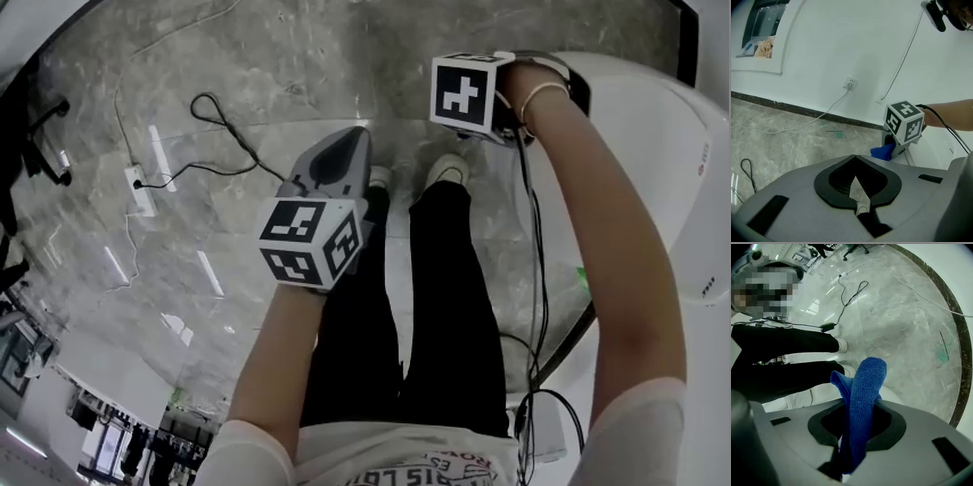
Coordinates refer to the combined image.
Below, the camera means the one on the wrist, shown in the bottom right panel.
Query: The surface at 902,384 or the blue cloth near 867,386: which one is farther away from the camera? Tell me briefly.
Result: The surface at 902,384 is the farther one.
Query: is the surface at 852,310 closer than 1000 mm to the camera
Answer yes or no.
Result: yes
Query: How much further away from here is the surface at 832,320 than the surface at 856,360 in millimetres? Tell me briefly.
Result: The gap is 114 mm.
